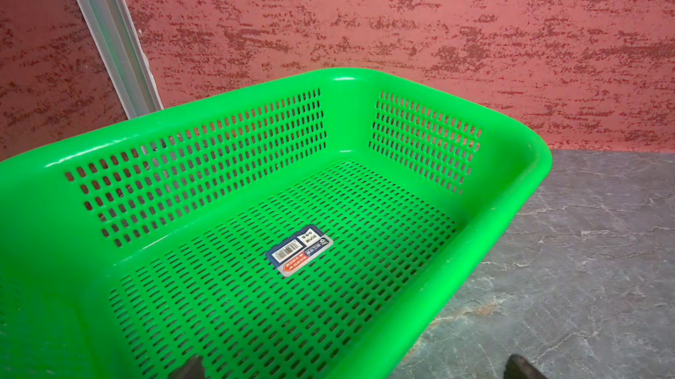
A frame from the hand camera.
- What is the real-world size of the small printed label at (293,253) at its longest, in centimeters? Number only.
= 5.2
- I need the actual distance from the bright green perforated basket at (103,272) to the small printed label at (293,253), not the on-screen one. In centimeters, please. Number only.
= 15.0
